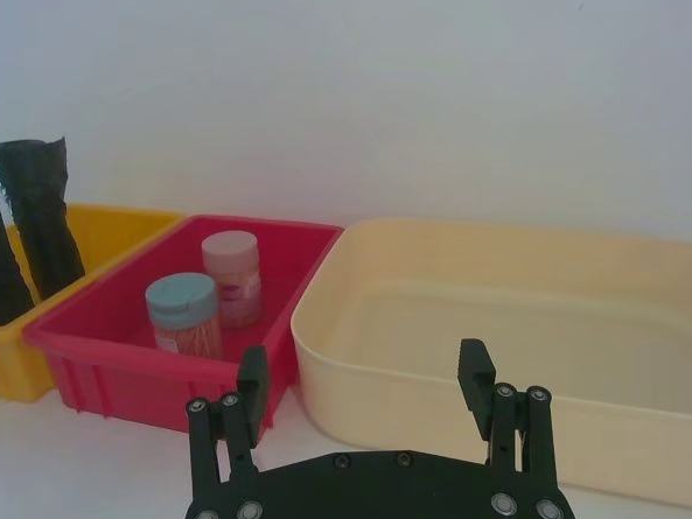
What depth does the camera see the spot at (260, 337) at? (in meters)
0.422 m.
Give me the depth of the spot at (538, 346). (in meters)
0.417 m.
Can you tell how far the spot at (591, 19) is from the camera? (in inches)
16.1 in.
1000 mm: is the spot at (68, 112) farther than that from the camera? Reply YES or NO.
NO.
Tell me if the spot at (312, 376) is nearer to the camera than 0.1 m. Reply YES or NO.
NO.
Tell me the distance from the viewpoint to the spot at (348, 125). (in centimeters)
49.7 cm.
